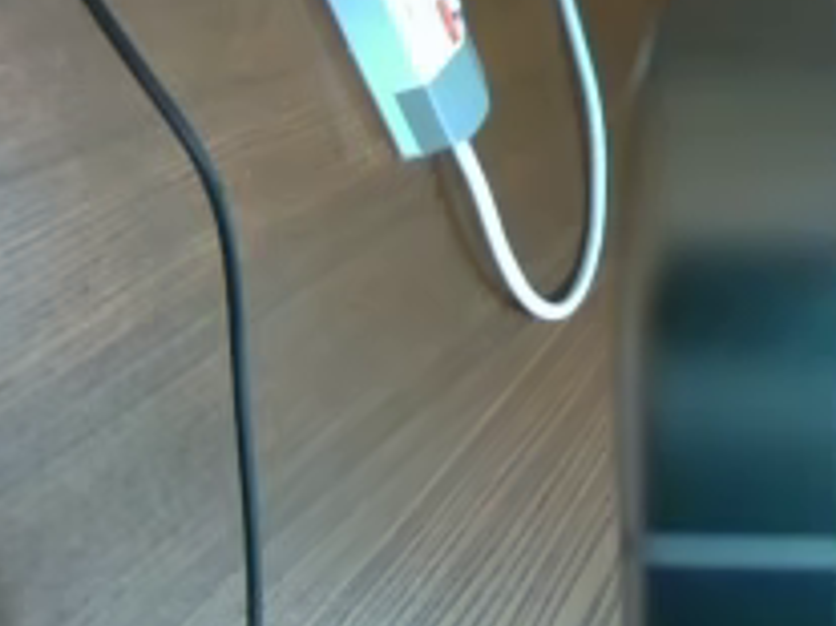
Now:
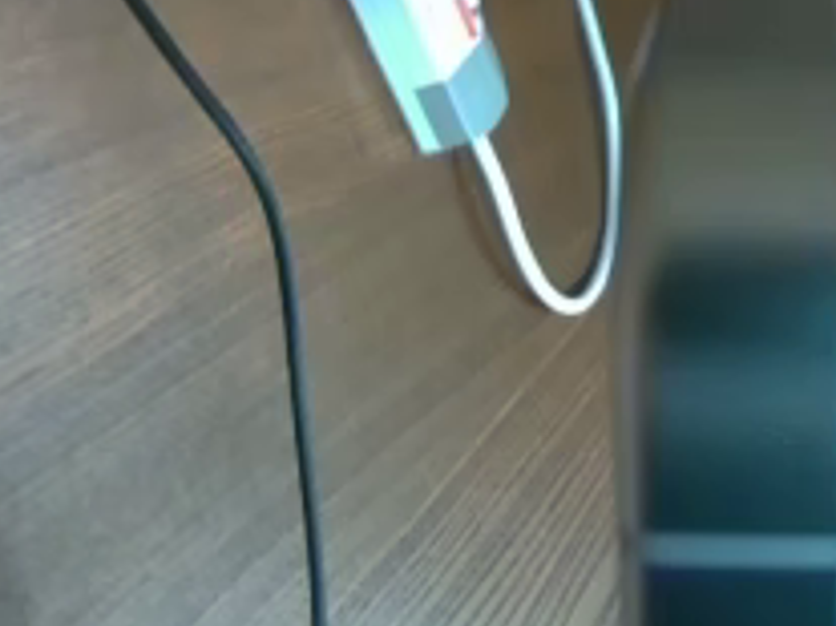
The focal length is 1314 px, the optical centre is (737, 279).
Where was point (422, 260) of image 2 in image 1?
[402, 266]
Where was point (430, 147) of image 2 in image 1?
[410, 152]
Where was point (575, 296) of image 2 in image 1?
[558, 303]
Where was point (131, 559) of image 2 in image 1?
[105, 574]
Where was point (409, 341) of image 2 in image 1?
[390, 348]
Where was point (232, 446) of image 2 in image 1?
[208, 457]
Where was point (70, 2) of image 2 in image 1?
[43, 7]
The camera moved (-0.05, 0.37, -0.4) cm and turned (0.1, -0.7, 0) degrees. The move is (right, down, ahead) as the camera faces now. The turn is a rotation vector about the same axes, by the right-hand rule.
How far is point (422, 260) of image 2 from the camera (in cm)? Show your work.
In image 1: (402, 266)
Lens distortion: small
Without the rotation = (402, 266) rotated by (-0.1, 0.7, 0) degrees = (419, 268)
Shift in y = 268 - 260 = 8 px, too small to triangulate
Depth by eye ≈ 52.6 cm
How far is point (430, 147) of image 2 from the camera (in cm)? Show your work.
In image 1: (410, 152)
Lens distortion: small
Without the rotation = (410, 152) rotated by (-0.1, 0.7, 0) degrees = (427, 155)
Shift in y = 155 - 147 = 8 px, too small to triangulate
Depth by eye ≈ 53.7 cm
